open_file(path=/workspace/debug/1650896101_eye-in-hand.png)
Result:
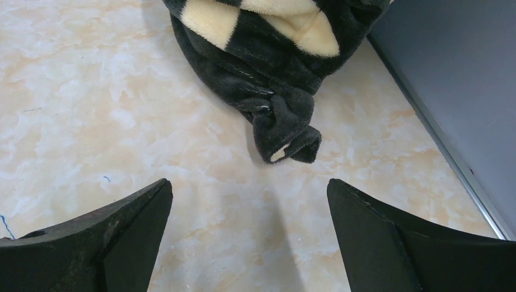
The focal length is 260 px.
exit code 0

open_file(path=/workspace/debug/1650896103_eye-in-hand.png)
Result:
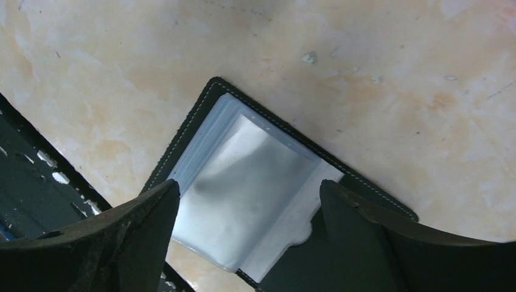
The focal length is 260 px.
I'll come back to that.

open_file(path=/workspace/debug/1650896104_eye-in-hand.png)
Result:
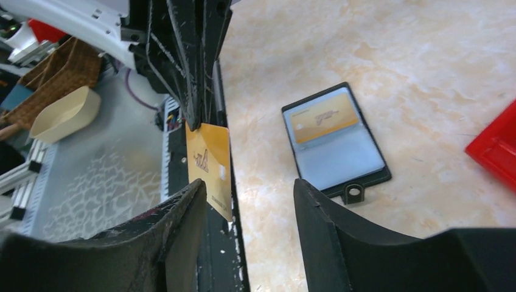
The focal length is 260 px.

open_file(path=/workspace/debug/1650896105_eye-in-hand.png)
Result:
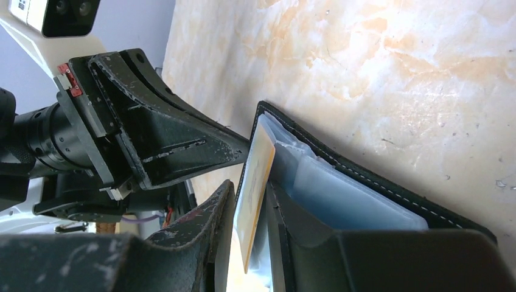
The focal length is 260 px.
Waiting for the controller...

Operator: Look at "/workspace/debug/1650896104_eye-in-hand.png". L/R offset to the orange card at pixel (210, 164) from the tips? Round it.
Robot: I need to move sideways to line up with the orange card at pixel (210, 164), and the move is 1 inch to the left.
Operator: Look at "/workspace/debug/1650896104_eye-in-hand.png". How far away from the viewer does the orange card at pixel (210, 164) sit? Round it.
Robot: The camera sees the orange card at pixel (210, 164) at a depth of 7 inches.
